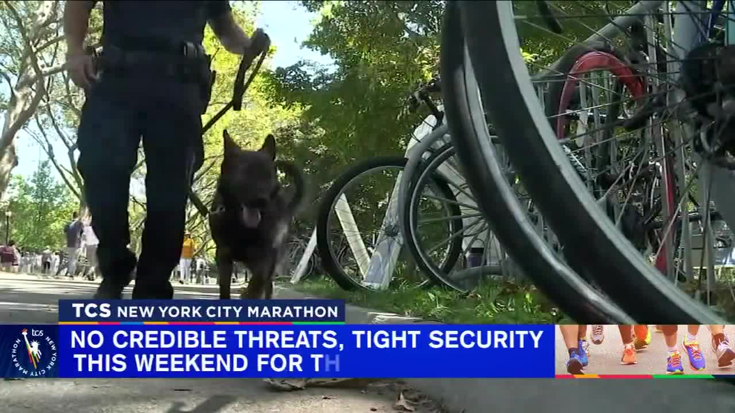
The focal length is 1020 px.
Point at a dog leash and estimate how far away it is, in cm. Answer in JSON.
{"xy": [236, 96], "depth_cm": 462.9}
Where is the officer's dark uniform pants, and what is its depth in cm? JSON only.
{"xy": [164, 173], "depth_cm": 451.6}
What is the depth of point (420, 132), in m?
5.025
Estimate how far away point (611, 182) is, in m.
5.357
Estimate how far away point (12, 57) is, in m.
4.671
